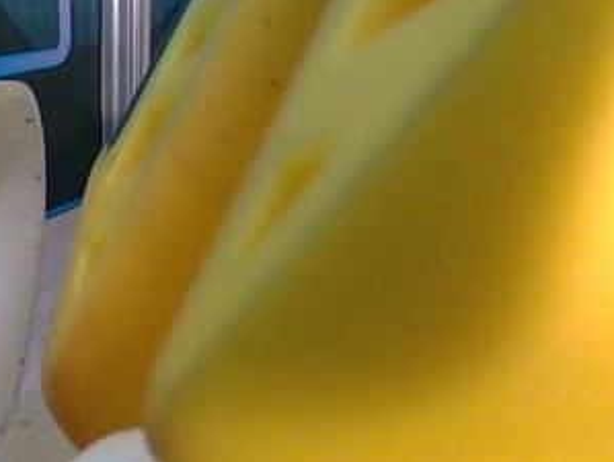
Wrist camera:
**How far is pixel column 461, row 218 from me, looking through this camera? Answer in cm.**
3.1

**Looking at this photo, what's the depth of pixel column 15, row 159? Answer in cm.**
8.2

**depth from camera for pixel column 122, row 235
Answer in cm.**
6.1

